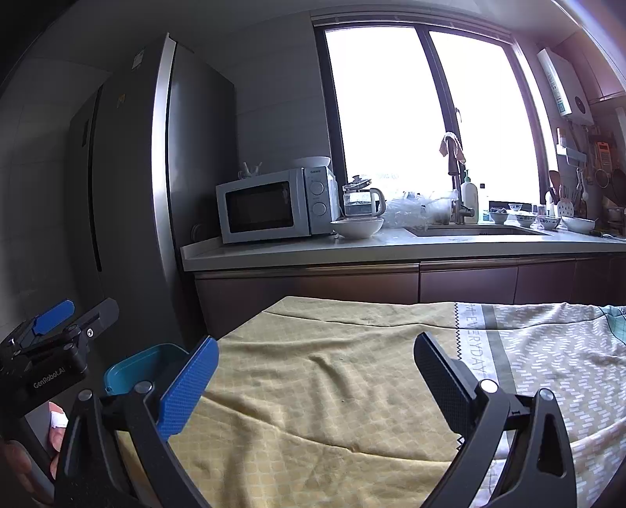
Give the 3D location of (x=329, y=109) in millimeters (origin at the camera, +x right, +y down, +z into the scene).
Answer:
(76, -874, 1081)

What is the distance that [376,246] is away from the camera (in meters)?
0.609

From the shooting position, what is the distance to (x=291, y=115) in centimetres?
105.0

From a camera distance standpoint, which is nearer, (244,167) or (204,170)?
(204,170)

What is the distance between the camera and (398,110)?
104.4cm

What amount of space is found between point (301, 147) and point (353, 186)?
0.334 m

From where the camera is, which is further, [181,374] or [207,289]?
[207,289]

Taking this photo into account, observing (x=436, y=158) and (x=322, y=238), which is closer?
(x=322, y=238)

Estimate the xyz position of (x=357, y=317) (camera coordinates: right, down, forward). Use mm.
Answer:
(74, 81, 414)

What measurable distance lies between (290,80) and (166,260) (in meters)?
1.097

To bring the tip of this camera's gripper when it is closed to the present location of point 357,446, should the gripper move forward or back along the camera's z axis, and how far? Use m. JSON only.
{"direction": "forward", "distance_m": 0.037}

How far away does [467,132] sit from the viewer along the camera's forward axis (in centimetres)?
100.0

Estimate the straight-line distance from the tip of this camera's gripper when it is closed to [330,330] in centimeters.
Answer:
25.8

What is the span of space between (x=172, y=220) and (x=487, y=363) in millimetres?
894

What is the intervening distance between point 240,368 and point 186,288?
23.27 inches

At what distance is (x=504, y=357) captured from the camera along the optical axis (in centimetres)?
22.8

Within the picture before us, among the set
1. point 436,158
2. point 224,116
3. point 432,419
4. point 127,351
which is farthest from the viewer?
point 436,158

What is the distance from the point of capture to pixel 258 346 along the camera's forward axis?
13.32 inches

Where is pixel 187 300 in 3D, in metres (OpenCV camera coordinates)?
(-0.454, 0.103, 0.764)

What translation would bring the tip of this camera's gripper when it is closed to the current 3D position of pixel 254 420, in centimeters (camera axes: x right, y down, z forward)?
(-6.2, 11.3, 7.3)

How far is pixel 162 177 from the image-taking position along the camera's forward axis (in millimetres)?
638

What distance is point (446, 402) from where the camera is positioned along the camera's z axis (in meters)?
0.071

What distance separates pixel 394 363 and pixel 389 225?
81.5 cm

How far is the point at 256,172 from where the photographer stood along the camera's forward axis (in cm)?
101.9

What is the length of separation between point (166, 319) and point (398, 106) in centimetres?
149.2

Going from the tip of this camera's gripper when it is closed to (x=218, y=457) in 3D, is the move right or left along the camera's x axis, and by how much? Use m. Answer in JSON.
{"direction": "left", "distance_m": 0.088}

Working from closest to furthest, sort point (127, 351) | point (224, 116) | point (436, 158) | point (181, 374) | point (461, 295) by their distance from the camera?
1. point (181, 374)
2. point (461, 295)
3. point (127, 351)
4. point (224, 116)
5. point (436, 158)
